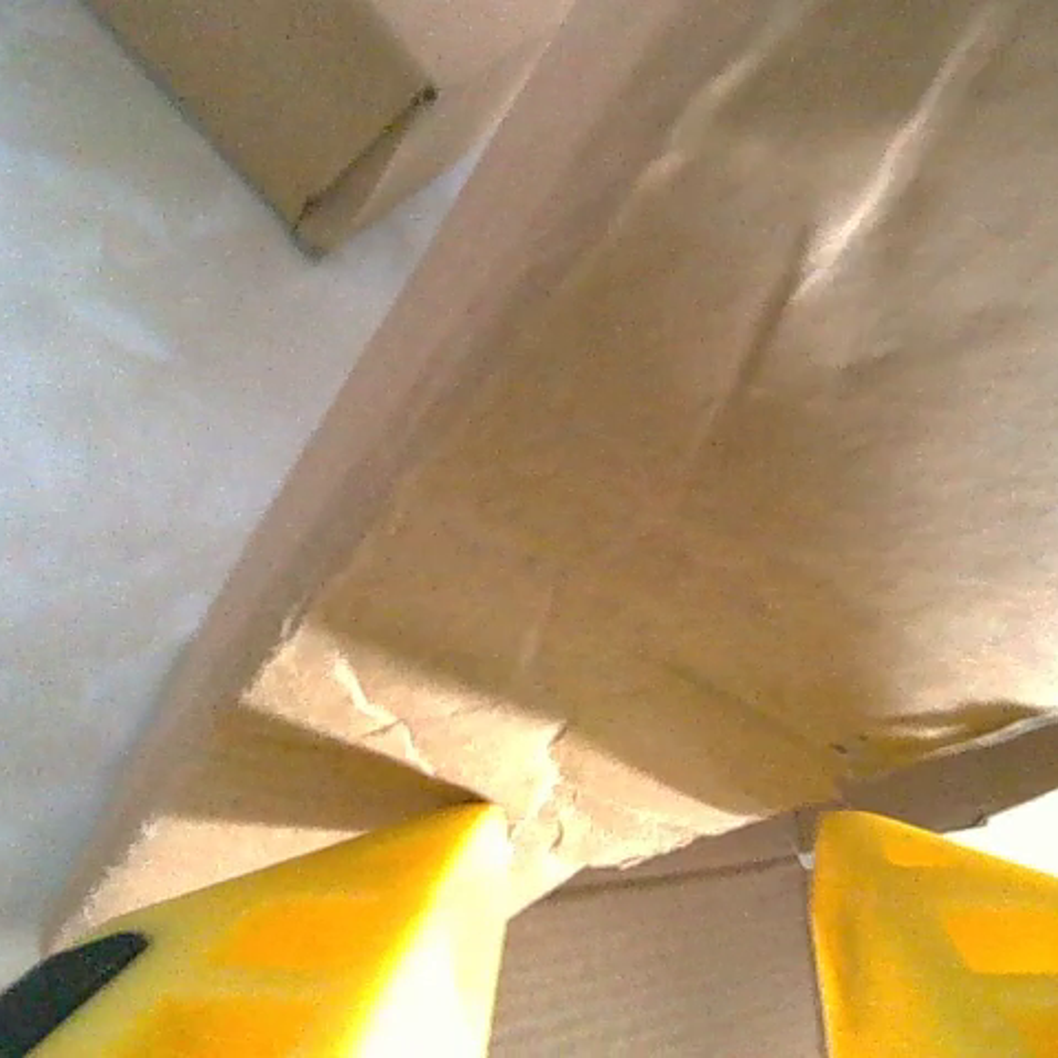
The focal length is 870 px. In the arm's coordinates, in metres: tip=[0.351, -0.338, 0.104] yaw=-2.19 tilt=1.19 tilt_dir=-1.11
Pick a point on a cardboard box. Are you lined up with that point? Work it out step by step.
Cardboard box: at (292, 89)
Spot straight below the gripper: (583, 862)
Offset right in the image ≈ -0.043 m
Offset up in the image ≈ 0.136 m
Image right, in the arm's axes = (cos(yaw), sin(yaw)) = (cos(-2.19), sin(-2.19)) = (-0.580, -0.814)
Image up, in the arm's axes = (-sin(yaw), cos(yaw)) = (0.814, -0.580)
Move = offset right × image right + offset up × image up = -0.043 × (-0.580, -0.814) + 0.136 × (0.814, -0.580) = (0.136, -0.044) m
Goal = tip + move = (0.351, -0.338) + (0.136, -0.044) = (0.487, -0.382) m
Distance to move = √(0.136² + (-0.044)²) = 0.143 m
Lined up (within 0.02 m)? 0.143 ≥ 0.02, so no
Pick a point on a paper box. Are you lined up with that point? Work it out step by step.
Paper box: at (843, 441)
Spot straight below the gripper: (583, 862)
Offset right in the image ≈ -0.030 m, after correcting for the viewing angle (in raw pixels, the point is right of the landing spot)
Offset up in the image ≈ 0.018 m
Image right, in the arm's axes = (cos(yaw), sin(yaw)) = (cos(-2.19), sin(-2.19)) = (-0.580, -0.814)
Image up, in the arm's axes = (-sin(yaw), cos(yaw)) = (0.814, -0.580)
Move = offset right × image right + offset up × image up = -0.030 × (-0.580, -0.814) + 0.018 × (0.814, -0.580) = (0.032, 0.014) m
Goal = tip + move = (0.351, -0.338) + (0.032, 0.014) = (0.383, -0.324) m
Distance to move = √(0.032² + 0.014²) = 0.035 m
Lined up (within 0.02 m)? 0.035 ≥ 0.02, so no
